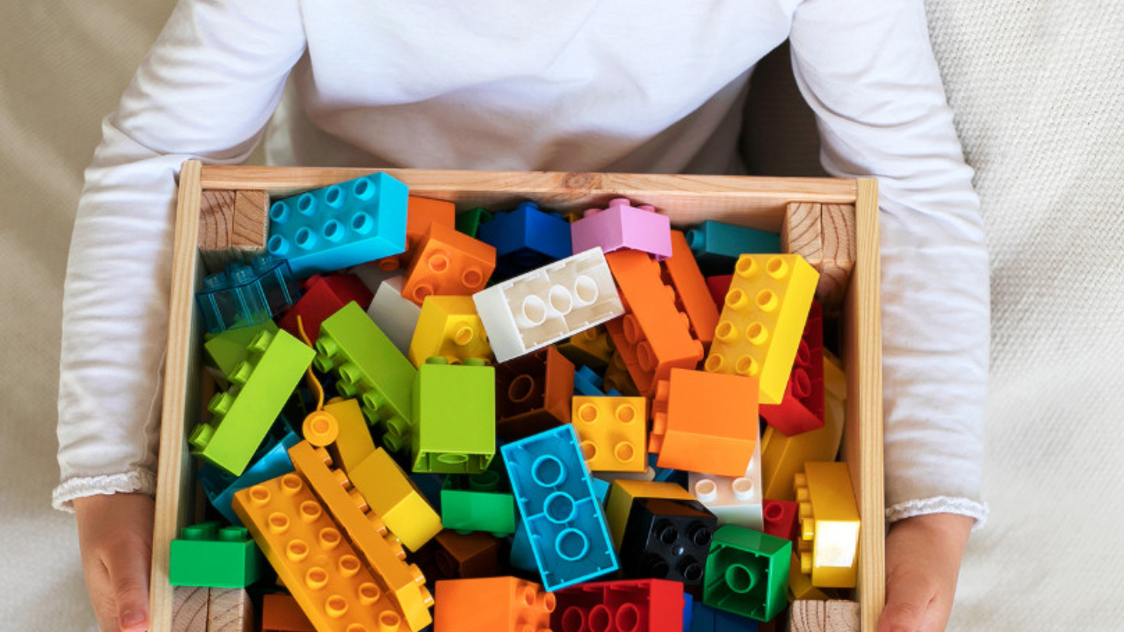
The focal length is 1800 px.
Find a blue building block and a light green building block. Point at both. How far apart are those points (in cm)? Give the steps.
Blue building block: pixel (559, 508), depth: about 74.2 cm
Light green building block: pixel (251, 400), depth: about 74.7 cm
Difference in the image plane: about 13.6 cm
Depth difference = 74.7 - 74.2 = 0.5 cm
Total distance = sqrt(difference in the image plane^2 + depth difference^2) = sqrt(13.6^2 + 0.5^2) = 13.6 cm
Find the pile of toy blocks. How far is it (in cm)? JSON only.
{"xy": [509, 435], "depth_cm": 77.3}
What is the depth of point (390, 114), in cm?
89.3
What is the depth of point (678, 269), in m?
0.80
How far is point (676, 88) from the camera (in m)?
0.86
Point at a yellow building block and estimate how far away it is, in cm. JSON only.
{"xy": [322, 571], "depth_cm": 73.0}
